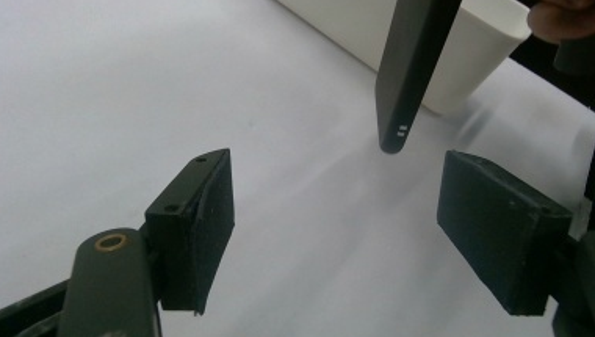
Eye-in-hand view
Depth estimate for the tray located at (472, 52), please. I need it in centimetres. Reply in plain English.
The camera sees the tray located at (472, 52) at a depth of 28cm.
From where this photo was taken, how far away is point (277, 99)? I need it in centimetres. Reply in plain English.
The distance between the lens and point (277, 99) is 28cm.
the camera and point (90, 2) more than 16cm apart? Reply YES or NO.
YES
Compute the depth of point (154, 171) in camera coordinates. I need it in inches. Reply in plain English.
The range from the camera to point (154, 171) is 8in.
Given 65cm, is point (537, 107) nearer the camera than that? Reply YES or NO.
YES
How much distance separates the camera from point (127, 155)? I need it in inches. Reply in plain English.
Seen from the camera, point (127, 155) lies at a depth of 8in.
